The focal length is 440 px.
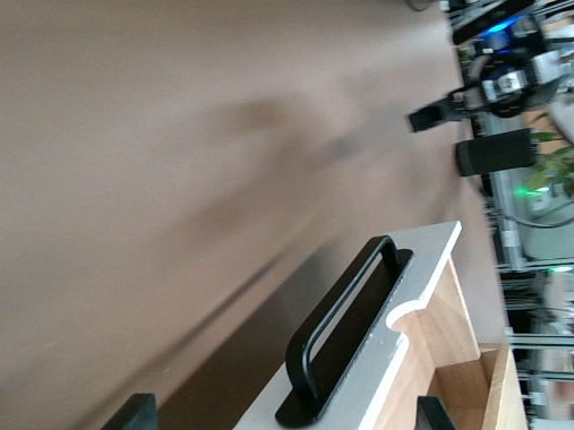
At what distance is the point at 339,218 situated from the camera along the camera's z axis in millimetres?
601

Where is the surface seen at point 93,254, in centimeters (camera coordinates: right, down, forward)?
(-13.5, 2.8, 31.4)

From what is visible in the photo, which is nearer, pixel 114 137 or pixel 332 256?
pixel 114 137

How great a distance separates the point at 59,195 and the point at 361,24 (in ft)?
2.014

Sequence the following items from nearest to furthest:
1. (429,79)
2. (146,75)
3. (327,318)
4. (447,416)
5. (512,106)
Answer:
(447,416)
(327,318)
(146,75)
(512,106)
(429,79)

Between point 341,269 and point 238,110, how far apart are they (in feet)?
0.833

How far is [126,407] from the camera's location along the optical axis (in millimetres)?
138

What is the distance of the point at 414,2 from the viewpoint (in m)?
1.030

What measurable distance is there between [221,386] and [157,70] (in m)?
0.279

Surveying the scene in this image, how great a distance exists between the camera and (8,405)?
0.849ft

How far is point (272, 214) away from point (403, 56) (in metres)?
0.601

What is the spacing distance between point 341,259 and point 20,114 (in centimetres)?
40.6

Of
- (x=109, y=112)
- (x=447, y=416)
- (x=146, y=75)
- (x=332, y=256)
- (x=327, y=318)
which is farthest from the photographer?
(x=332, y=256)

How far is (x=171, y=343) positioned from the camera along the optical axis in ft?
1.160

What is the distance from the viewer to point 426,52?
3.494 feet

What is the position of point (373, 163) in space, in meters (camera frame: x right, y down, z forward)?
(0.142, -0.084, 0.717)

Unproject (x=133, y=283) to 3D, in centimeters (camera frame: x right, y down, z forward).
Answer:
(-11.5, 5.2, 33.5)

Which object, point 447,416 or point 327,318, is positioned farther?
point 327,318

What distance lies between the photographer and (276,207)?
0.491m

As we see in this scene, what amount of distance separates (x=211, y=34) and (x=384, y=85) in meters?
0.445

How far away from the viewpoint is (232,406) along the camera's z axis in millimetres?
396

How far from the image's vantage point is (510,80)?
0.467 meters

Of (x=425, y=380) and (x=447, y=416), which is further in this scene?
(x=425, y=380)
